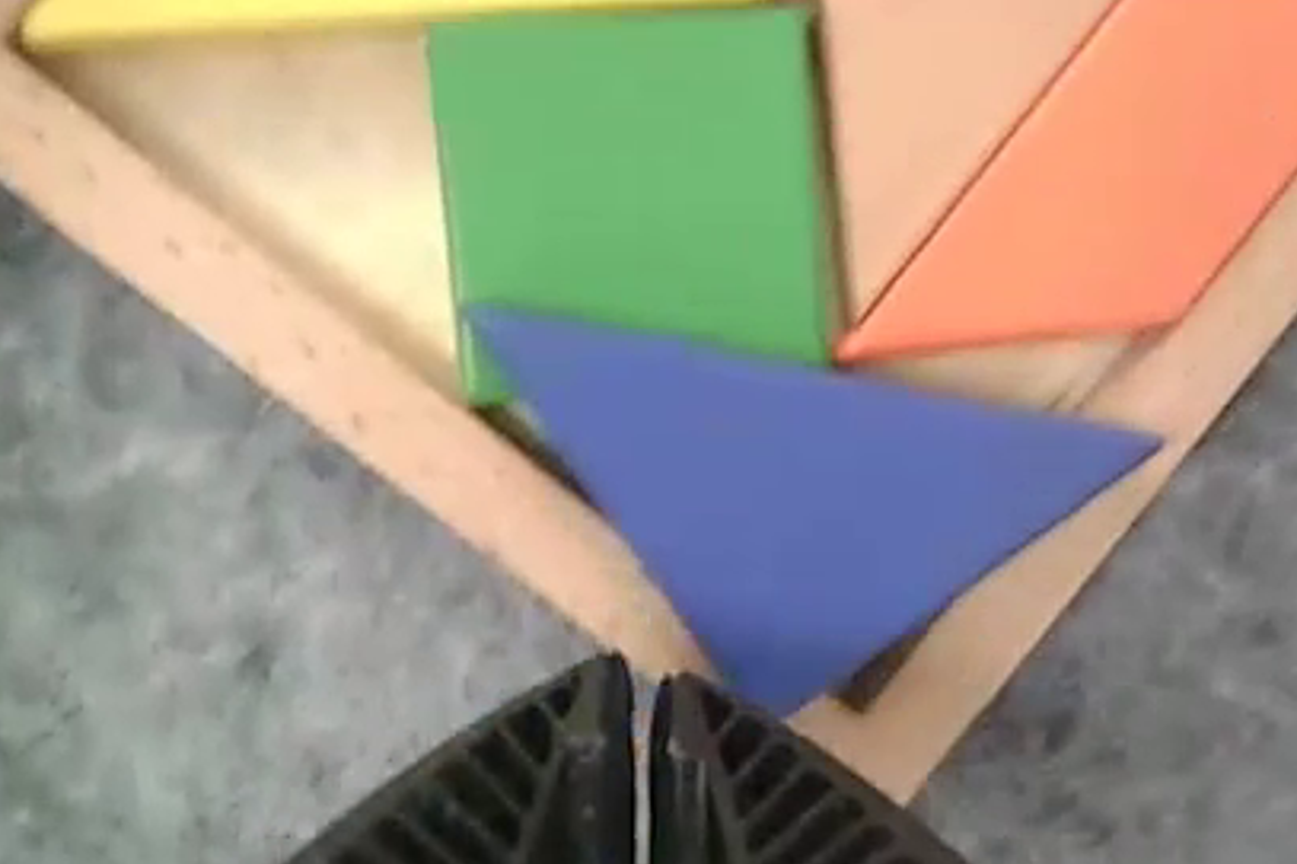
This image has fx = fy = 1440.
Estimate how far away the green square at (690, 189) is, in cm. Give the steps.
Physical span ≈ 3.7 cm
Endpoints: (446, 216), (826, 174)
Span in the image = √((826 - 446)² + (216 - 174)²) = 382 px
Depth = focal length · physical span / span in the image = 1440 · 3.7 / 382 = 13.9 cm
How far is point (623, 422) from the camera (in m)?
0.137
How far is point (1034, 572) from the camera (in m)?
0.147
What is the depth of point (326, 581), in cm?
14.6
